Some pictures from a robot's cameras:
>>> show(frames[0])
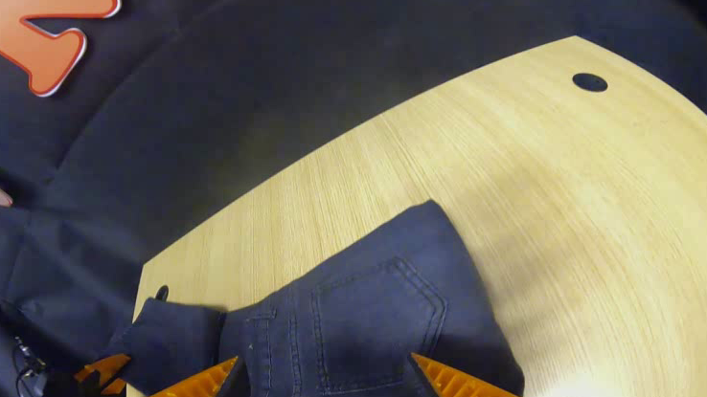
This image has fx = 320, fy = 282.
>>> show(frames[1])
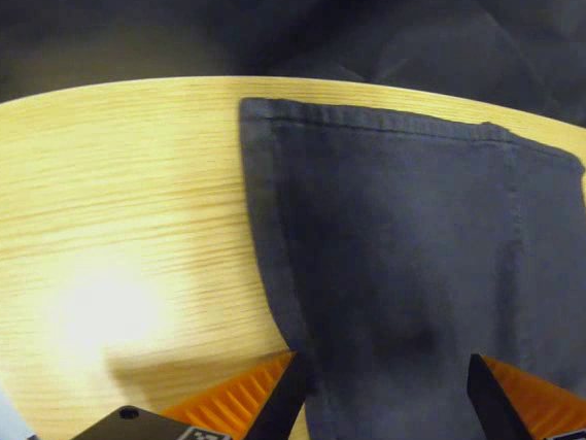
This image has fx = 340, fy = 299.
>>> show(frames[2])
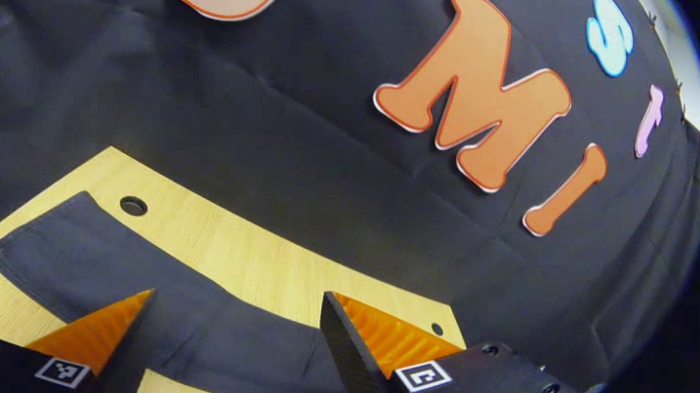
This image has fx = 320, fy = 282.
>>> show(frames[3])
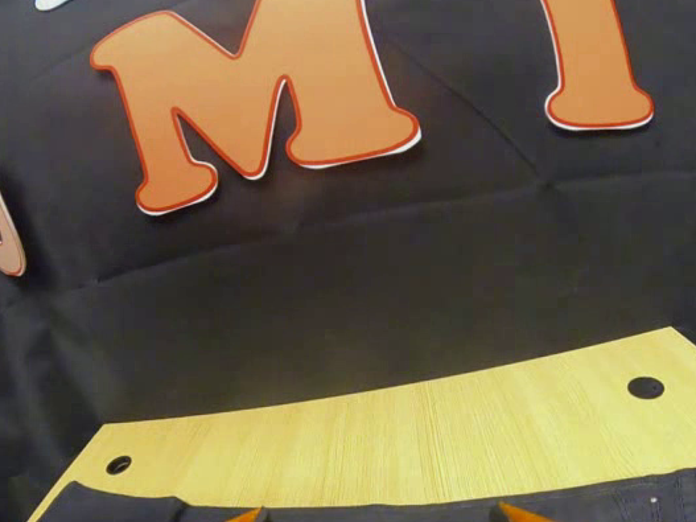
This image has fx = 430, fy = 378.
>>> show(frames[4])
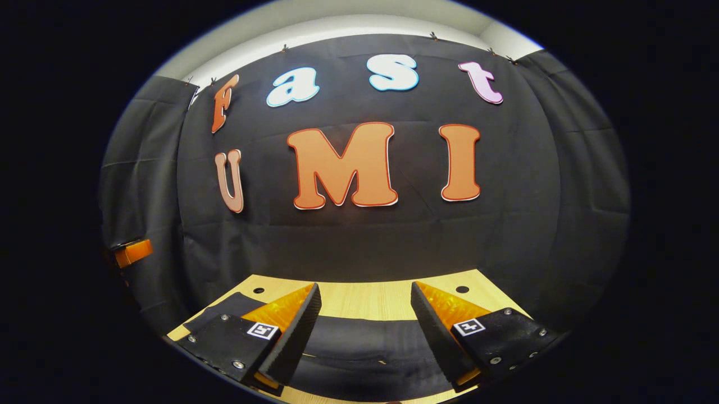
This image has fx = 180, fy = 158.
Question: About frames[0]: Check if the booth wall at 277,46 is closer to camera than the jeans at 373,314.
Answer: No

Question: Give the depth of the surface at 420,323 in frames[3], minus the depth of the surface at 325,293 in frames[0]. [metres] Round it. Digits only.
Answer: 0.29

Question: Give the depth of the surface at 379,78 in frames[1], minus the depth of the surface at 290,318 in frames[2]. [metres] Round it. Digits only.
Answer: 0.18

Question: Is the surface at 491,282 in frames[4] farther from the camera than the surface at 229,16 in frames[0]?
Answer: Yes

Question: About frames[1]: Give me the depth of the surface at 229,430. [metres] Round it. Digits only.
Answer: 0.09

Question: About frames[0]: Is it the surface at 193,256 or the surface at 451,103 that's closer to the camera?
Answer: surface at 451,103

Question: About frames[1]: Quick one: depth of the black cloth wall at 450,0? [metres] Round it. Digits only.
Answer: 0.46

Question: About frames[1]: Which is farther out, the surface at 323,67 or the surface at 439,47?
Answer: surface at 323,67

